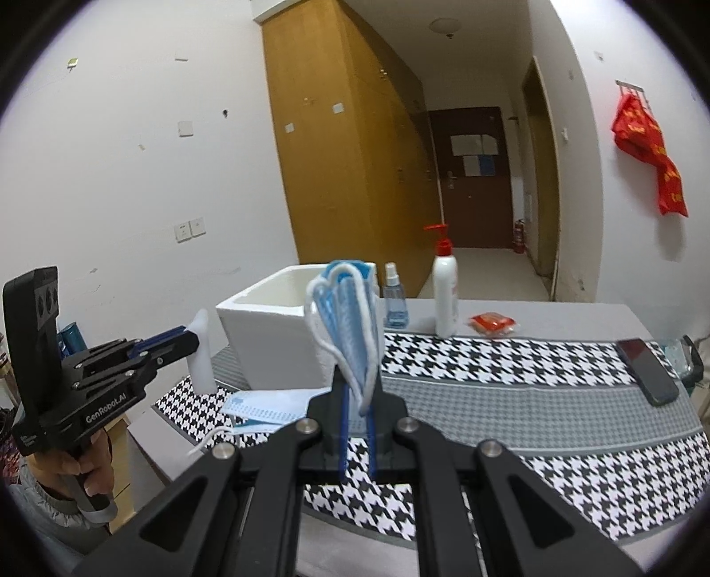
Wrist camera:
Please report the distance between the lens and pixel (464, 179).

~331.6 cm

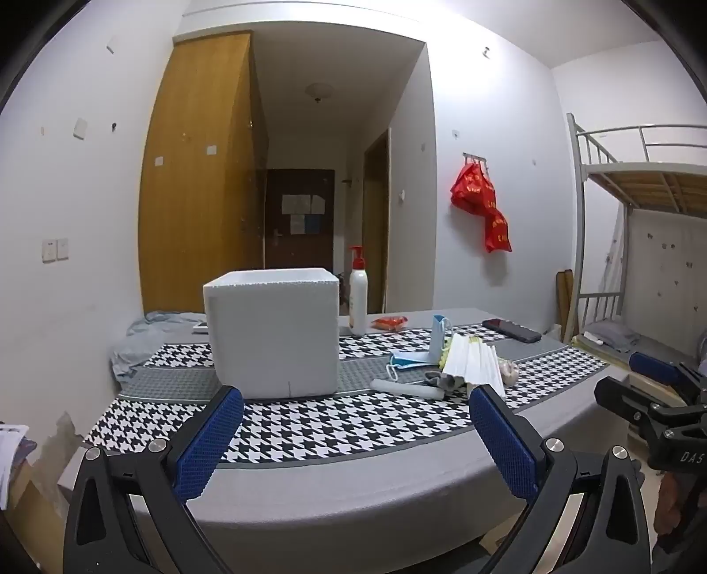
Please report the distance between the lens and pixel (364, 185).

~293.9 cm

